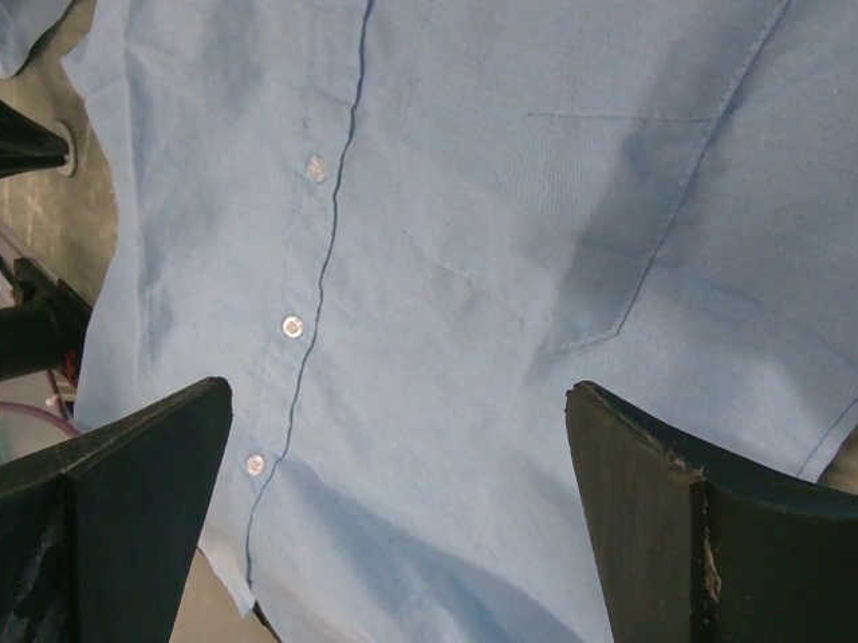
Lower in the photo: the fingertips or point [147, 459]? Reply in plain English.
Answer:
Point [147, 459] is lower in the photo.
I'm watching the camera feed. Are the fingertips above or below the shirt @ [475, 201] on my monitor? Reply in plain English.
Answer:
The fingertips appear below the shirt @ [475, 201] in the photo.
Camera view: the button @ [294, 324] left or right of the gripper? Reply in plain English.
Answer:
Horizontally, the button @ [294, 324] is offset from the gripper to the left.
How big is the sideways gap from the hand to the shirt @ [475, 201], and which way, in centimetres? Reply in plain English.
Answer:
Centering the tool tip on the shirt @ [475, 201] calls for a sideways translation of 2.5cm to the right.
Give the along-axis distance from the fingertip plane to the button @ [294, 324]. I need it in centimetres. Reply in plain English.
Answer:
In the pointing direction, the distance still to close between the jaws and the button @ [294, 324] is 11.1cm.
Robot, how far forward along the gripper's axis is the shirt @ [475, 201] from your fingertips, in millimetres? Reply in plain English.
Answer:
For the fingertips to be even with the shirt @ [475, 201], the arm must advance 88mm.
